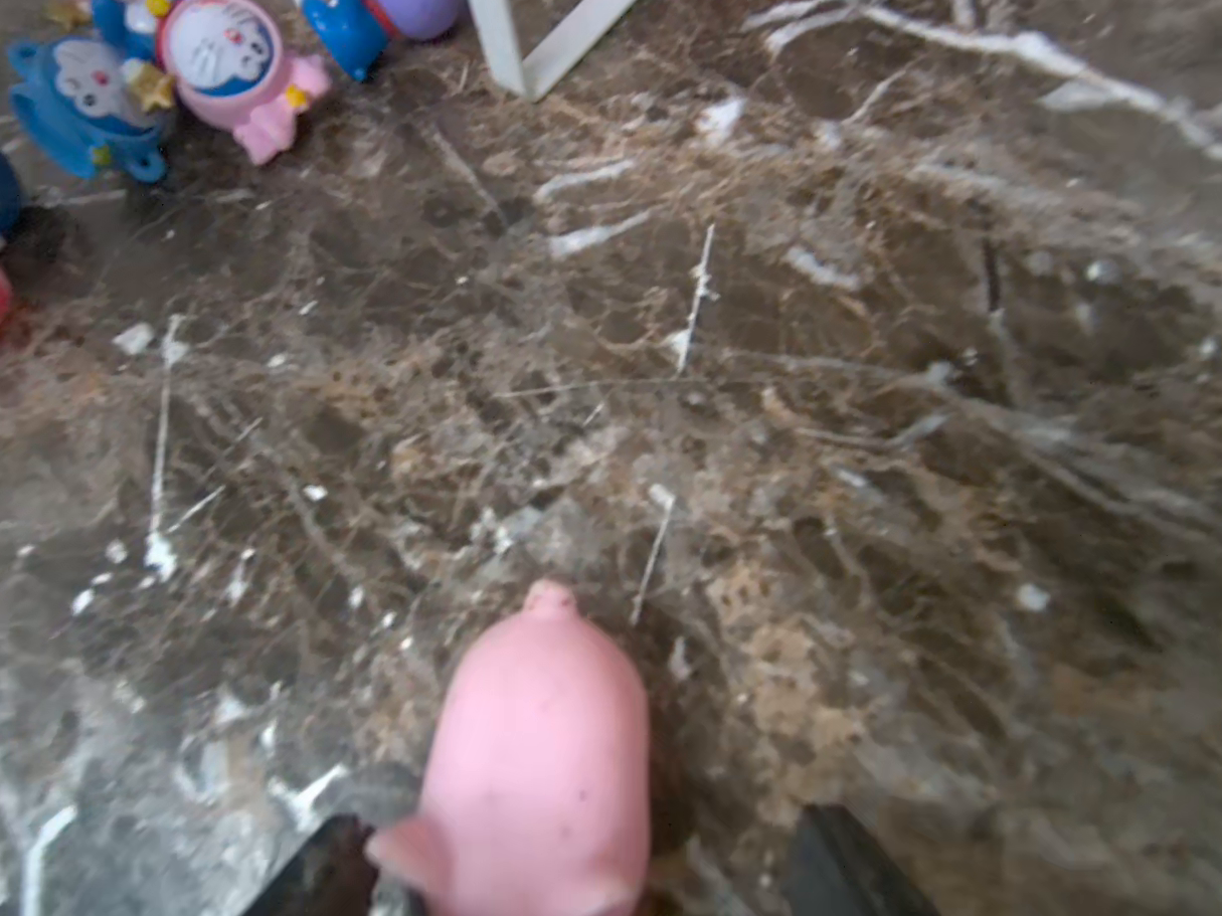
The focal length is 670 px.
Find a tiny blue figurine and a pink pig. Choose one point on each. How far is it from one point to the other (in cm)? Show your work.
Tiny blue figurine: at (74, 107), depth ≈ 16.4 cm
Pink pig: at (523, 840), depth ≈ 8.4 cm
Gap across the image ≈ 17.1 cm
Depth gap = 16.4 − 8.4 = 8.0 cm
Total distance = √(gap across the image² + depth gap²) = √(17.1² + 8.0²) = 18.9 cm
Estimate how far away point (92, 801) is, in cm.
12.0
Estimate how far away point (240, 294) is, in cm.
16.3
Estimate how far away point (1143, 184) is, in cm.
13.4
